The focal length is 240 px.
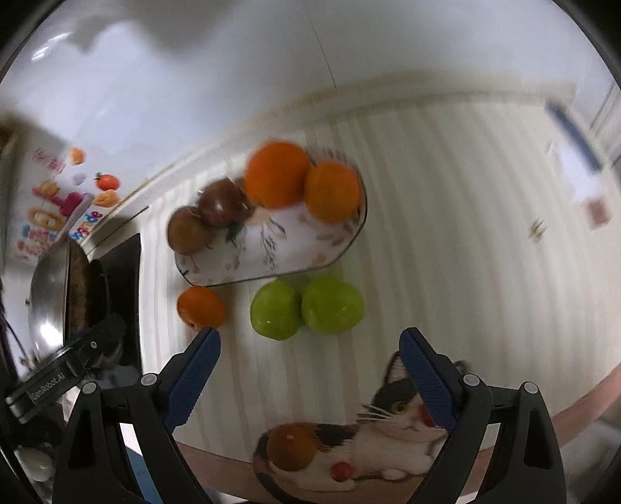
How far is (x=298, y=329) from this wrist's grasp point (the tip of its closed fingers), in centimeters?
12.7

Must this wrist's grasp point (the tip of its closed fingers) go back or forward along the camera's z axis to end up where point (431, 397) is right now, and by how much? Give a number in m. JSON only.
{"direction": "back", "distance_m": 0.058}

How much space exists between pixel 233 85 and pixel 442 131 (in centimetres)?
27.6

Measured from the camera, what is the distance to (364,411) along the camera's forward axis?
20.8 centimetres

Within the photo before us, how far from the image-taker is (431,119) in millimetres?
253

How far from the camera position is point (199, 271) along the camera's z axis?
293 millimetres

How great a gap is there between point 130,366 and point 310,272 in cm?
38.7

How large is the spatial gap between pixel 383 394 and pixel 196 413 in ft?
0.846

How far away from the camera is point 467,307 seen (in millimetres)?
199

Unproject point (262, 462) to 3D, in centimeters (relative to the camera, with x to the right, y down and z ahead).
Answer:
(-5.8, 25.3, 22.2)

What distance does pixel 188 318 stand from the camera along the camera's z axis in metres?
0.242

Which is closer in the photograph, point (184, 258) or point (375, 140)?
point (375, 140)

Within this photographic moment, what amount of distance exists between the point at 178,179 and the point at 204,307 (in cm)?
25.8

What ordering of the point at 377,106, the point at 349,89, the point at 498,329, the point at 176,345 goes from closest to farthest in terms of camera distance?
the point at 498,329 < the point at 349,89 < the point at 377,106 < the point at 176,345

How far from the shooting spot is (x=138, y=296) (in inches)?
14.00

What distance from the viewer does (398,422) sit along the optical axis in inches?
7.60

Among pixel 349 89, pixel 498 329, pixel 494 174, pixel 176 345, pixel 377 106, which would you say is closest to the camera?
pixel 498 329

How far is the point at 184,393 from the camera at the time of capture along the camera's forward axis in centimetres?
6.9

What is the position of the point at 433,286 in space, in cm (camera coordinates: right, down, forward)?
(12.5, 2.3, 21.6)

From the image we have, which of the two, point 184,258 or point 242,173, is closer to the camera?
point 184,258

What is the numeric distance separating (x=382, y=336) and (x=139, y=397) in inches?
8.40

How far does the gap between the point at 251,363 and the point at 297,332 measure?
7.0cm

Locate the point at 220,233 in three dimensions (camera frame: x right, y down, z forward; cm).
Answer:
(-11.7, -4.0, 30.4)

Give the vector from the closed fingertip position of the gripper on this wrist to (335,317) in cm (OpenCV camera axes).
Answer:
(2.2, 1.0, 7.3)

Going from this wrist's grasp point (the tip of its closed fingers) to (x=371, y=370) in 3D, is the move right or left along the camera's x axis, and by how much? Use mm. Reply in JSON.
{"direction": "right", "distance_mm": 61}

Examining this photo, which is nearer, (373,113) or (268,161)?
(268,161)

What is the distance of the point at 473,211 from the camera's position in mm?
216
